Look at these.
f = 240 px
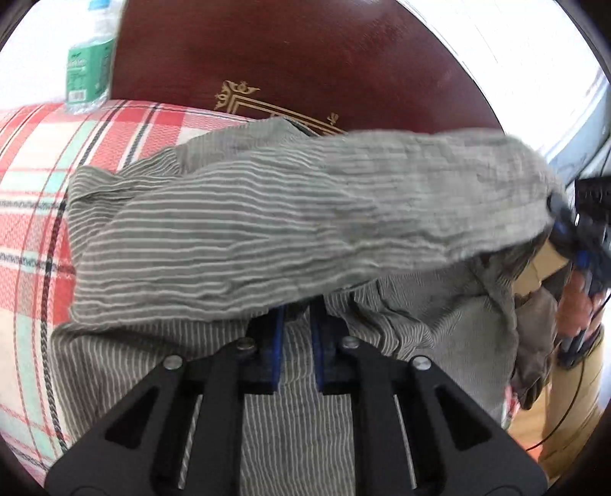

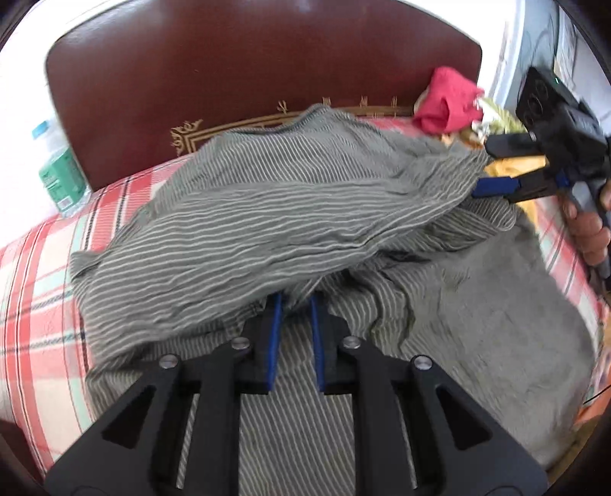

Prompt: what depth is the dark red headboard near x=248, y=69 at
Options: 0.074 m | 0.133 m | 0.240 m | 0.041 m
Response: 0.240 m

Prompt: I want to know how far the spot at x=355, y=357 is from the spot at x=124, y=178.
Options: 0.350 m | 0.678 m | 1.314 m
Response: 0.350 m

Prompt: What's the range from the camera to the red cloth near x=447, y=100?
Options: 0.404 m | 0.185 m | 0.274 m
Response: 0.274 m

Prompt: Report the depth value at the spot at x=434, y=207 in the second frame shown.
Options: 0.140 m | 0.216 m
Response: 0.140 m

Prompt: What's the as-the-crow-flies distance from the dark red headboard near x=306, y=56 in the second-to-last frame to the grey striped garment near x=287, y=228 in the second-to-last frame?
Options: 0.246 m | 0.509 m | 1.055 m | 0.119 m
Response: 0.246 m

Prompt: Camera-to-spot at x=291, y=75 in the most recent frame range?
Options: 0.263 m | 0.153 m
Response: 0.263 m

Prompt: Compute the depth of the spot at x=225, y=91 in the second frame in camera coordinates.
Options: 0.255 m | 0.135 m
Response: 0.255 m

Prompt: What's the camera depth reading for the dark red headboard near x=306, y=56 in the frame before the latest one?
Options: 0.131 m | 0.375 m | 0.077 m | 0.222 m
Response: 0.222 m

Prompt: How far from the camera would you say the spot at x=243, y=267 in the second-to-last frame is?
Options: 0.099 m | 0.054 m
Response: 0.099 m

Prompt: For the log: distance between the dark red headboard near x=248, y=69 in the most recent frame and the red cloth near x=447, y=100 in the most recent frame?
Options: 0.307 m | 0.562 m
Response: 0.307 m

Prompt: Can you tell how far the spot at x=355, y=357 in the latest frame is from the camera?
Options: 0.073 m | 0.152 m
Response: 0.073 m

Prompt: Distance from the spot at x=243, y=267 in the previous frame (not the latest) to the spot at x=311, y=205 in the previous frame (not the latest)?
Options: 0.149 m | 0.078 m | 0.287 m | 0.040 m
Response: 0.040 m

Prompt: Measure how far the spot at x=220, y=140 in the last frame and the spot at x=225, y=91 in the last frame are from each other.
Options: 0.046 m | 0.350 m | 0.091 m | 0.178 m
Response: 0.091 m

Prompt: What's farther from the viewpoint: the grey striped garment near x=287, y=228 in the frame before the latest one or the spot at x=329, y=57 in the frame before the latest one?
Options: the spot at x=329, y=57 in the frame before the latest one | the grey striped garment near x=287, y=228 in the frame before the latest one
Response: the spot at x=329, y=57 in the frame before the latest one

